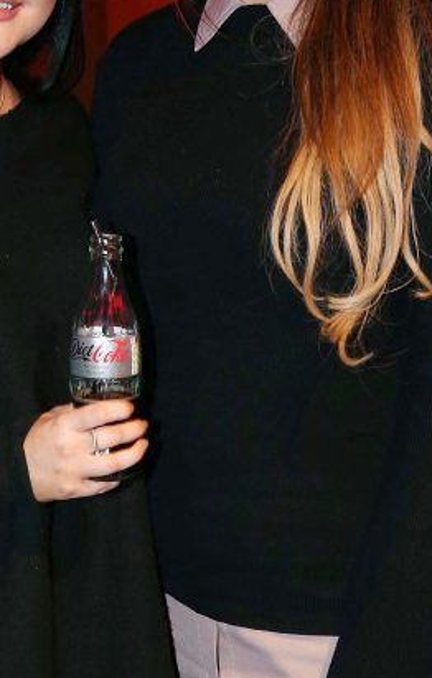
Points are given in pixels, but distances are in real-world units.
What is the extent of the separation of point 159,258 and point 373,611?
0.39 m

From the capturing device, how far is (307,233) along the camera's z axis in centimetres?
142

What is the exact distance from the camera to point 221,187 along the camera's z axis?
1.49 m

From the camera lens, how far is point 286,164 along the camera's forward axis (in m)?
1.46

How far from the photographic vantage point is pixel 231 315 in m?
1.49

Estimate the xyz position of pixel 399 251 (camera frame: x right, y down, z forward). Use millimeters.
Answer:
(162, -76, 1415)

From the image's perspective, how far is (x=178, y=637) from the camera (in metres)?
1.60

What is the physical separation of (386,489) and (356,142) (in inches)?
12.2

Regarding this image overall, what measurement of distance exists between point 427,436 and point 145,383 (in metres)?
0.29

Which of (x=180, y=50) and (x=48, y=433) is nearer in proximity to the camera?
(x=48, y=433)

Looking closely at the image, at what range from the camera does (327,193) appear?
143 cm

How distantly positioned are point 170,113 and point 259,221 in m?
0.17

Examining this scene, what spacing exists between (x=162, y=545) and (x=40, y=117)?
437mm

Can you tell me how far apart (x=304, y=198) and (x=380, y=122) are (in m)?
0.09

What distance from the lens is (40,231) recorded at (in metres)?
1.49

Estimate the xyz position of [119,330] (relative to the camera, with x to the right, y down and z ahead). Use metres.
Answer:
(-0.08, -0.01, 1.34)

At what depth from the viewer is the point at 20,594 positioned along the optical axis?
4.70ft

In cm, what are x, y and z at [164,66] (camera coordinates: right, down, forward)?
(-5, -27, 162)

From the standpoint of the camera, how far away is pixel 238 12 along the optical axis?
1.56 meters
